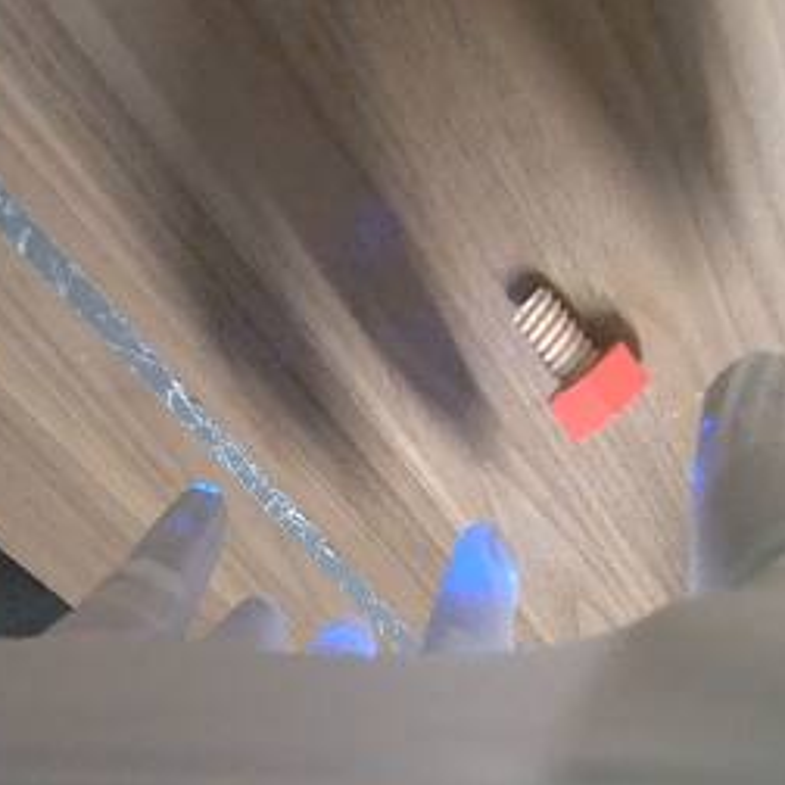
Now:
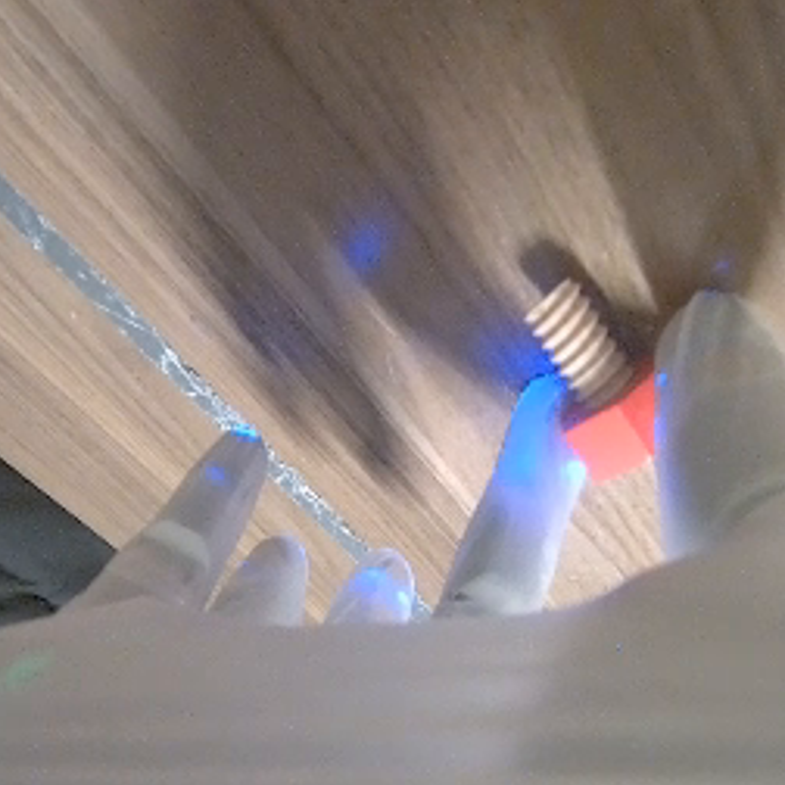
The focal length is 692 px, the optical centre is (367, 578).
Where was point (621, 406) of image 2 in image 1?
[588, 379]
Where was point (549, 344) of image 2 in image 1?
[530, 339]
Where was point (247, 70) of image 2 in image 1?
[285, 127]
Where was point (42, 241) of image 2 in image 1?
[66, 286]
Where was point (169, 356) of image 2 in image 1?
[175, 389]
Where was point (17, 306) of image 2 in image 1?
[25, 354]
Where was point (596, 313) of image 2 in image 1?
[567, 314]
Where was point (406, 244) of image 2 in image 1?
[407, 265]
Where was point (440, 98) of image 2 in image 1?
[442, 144]
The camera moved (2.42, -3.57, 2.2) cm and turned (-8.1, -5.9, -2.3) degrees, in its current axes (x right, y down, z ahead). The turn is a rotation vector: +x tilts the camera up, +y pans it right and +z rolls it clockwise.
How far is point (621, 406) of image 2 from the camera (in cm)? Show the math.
Match in image 1: (588, 379)
Lens distortion: small, but non-square pixels can throw off triangulation
Depth by eye ≈ 13.3 cm
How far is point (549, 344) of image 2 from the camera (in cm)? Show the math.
Match in image 1: (530, 339)
Lens distortion: small, but non-square pixels can throw off triangulation
Depth by eye ≈ 13.7 cm
